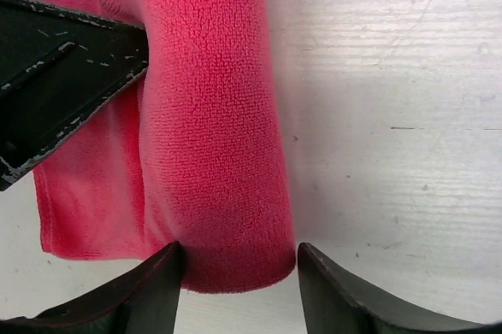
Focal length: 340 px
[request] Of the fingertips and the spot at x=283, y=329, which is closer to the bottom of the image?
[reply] the spot at x=283, y=329
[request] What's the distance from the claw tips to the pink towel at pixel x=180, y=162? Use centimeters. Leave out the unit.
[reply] 4.7
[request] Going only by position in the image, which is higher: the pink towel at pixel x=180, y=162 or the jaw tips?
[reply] the pink towel at pixel x=180, y=162
